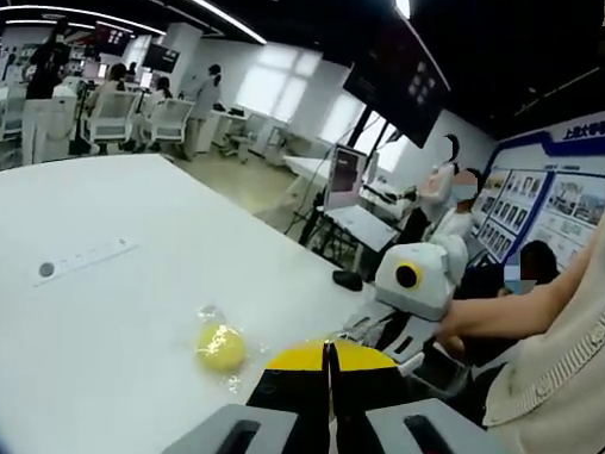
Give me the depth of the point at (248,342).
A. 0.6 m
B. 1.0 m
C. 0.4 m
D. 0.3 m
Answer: C
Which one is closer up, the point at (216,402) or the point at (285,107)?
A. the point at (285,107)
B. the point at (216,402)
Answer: B
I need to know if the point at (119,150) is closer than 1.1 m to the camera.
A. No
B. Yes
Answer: A
